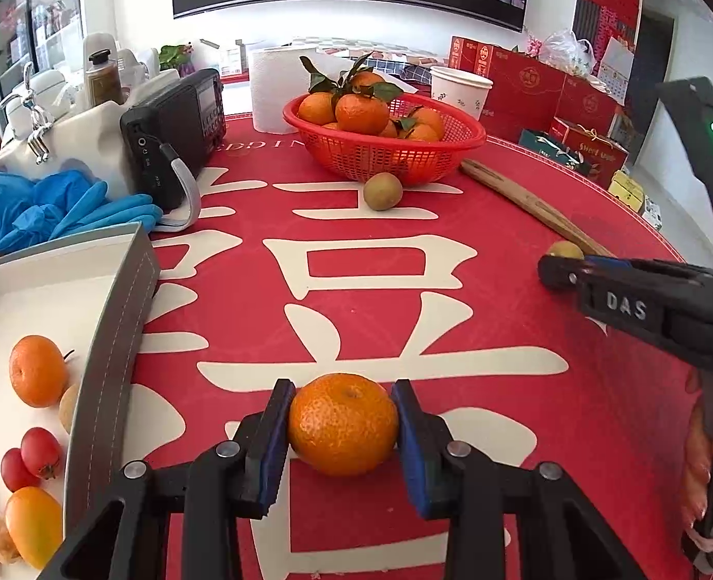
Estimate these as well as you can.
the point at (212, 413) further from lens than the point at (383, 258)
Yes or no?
no
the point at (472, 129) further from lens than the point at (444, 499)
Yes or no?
yes
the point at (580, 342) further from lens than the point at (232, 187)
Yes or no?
no
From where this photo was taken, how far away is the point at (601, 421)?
~4.7 inches
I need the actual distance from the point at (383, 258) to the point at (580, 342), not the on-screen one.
~5.2 inches
